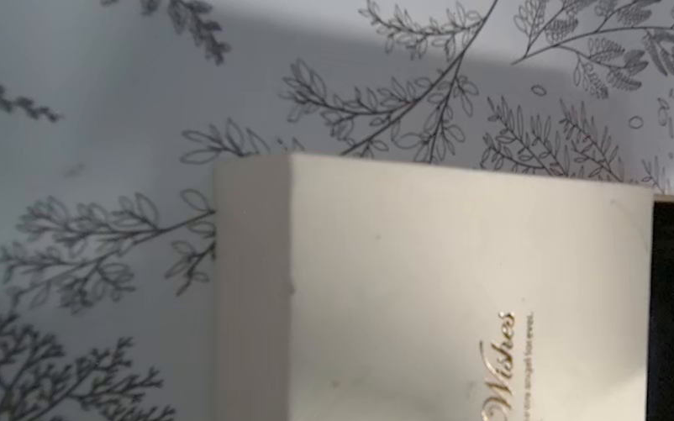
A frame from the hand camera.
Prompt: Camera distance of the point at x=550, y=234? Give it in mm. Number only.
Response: 107

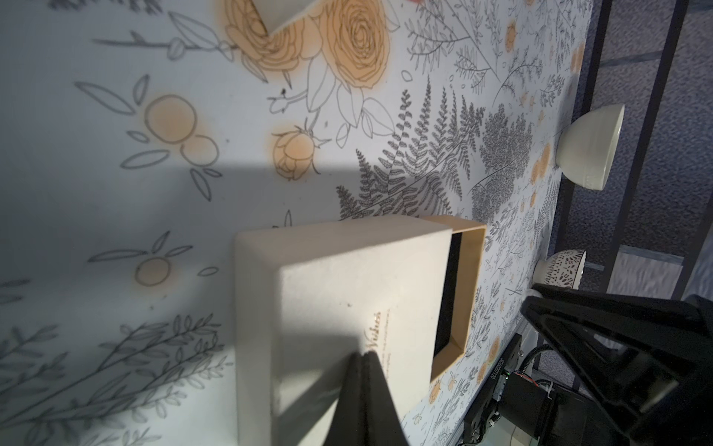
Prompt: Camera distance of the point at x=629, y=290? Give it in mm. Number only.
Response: 492

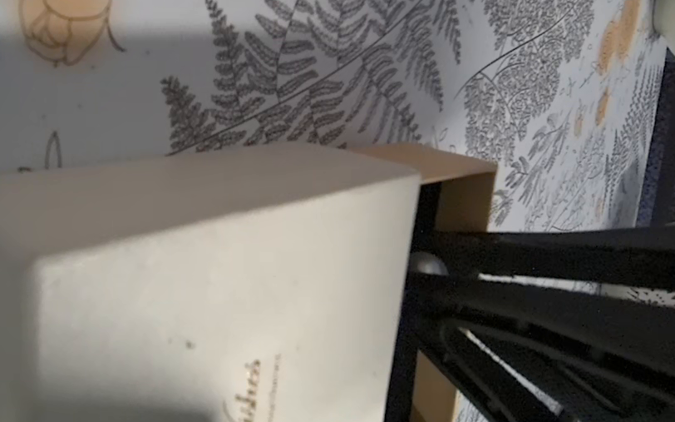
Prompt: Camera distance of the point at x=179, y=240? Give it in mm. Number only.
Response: 76

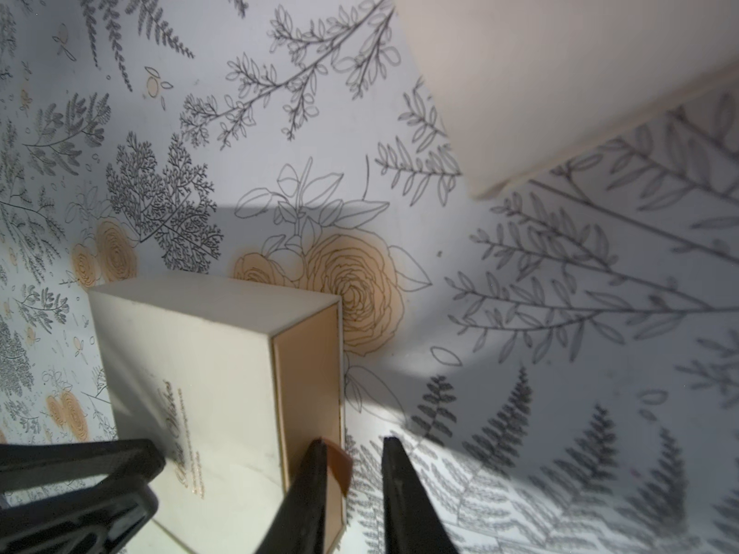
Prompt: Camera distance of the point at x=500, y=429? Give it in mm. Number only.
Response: 91

